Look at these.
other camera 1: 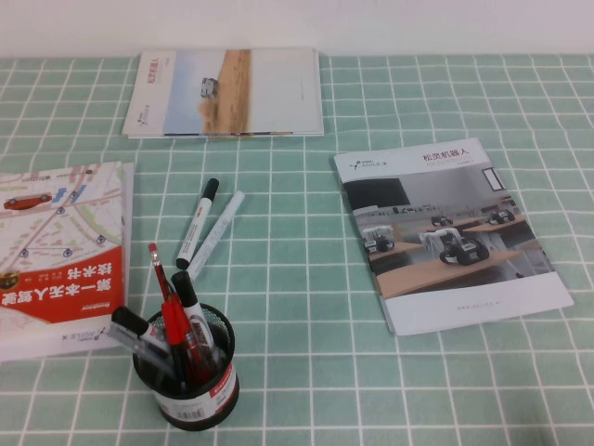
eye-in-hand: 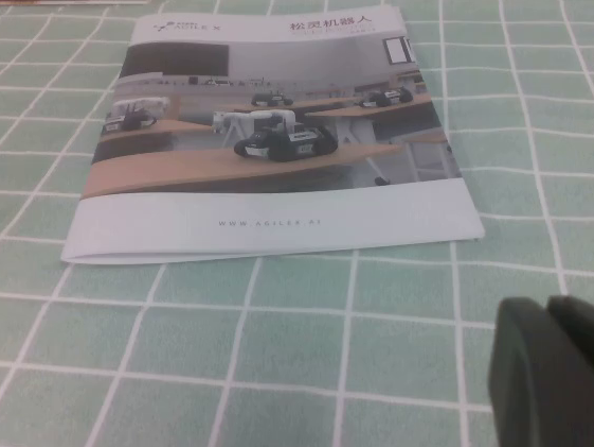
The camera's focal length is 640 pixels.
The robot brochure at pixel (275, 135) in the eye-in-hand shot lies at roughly 40.3cm from the camera.
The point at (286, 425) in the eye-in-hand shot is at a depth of 25.3cm.
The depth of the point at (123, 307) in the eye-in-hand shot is 30.5cm.
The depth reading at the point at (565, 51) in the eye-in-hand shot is 47.6cm.
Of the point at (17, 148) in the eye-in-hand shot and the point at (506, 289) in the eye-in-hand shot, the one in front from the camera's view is the point at (506, 289) in the eye-in-hand shot.
